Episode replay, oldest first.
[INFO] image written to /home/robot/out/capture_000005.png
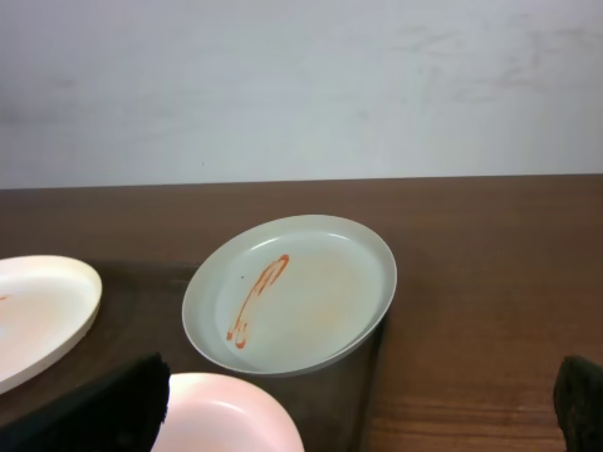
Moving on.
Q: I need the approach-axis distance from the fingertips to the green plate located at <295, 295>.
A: Roughly 249 millimeters.
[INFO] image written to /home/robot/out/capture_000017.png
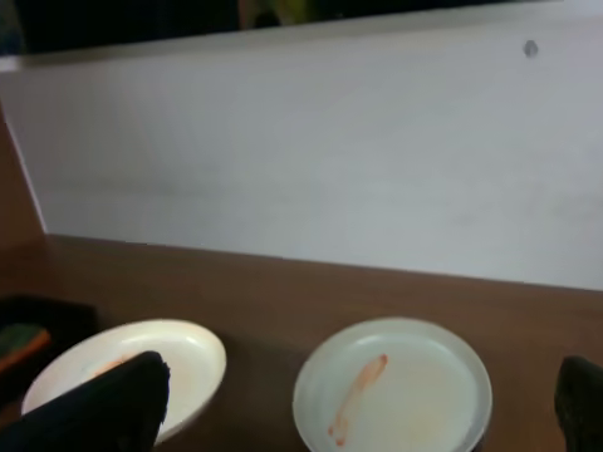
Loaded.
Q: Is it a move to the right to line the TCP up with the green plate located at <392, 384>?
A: Yes.
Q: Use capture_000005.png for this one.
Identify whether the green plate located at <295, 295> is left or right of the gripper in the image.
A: It's left for the green plate located at <295, 295>.
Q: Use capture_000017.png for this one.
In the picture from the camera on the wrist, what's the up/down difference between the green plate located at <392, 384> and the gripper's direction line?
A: Estimate: 257 millimeters down.
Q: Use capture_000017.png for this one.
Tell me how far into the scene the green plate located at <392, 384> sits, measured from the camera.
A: Its depth is about 424 millimeters.
